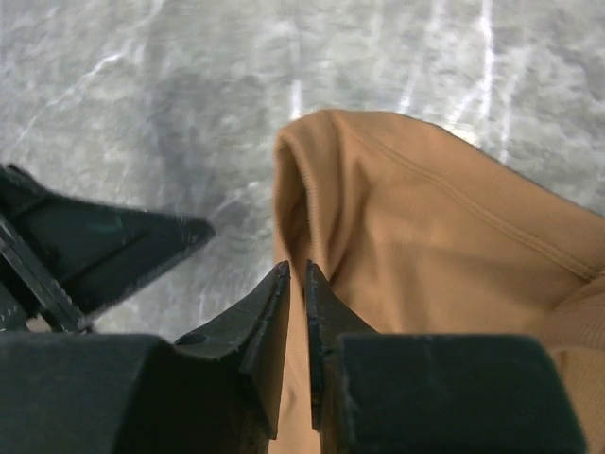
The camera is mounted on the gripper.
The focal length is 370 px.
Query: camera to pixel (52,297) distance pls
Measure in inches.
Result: Somewhere near 6.6 inches.
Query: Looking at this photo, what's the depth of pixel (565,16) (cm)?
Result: 14.1 centimetres from the camera.
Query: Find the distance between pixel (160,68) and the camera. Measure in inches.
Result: Around 10.2 inches.
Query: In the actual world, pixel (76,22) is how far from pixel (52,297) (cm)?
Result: They're about 25.2 centimetres apart.
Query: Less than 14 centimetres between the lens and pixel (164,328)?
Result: nope
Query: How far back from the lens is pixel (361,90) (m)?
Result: Looks like 0.188 metres.
